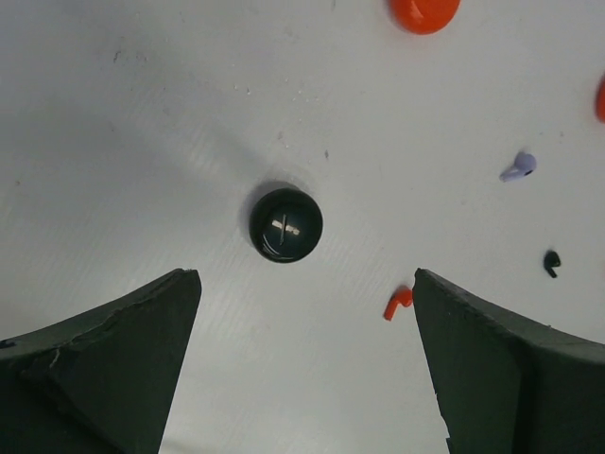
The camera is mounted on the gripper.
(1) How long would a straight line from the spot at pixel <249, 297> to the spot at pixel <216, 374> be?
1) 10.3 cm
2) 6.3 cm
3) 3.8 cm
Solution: 2)
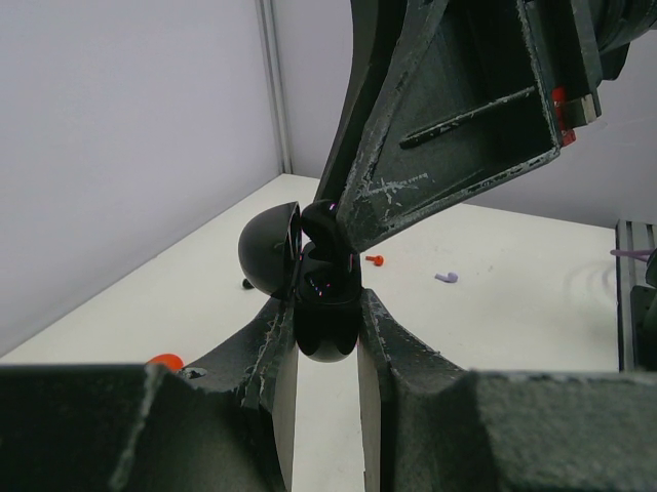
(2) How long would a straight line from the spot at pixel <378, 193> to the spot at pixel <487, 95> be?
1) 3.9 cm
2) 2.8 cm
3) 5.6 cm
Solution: 3)
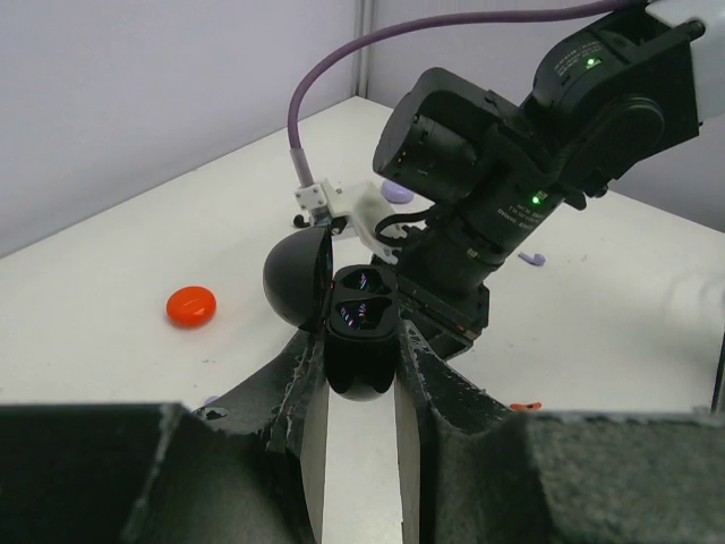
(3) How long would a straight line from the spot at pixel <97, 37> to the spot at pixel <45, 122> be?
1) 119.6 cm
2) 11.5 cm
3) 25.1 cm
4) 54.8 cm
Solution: 2)
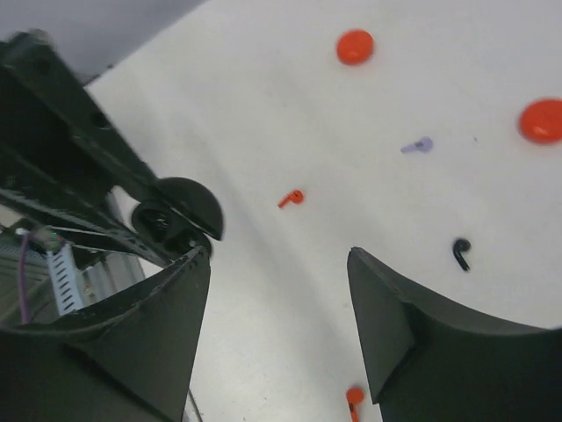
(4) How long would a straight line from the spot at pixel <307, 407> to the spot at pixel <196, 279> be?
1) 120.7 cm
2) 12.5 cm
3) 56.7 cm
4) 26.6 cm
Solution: 4)
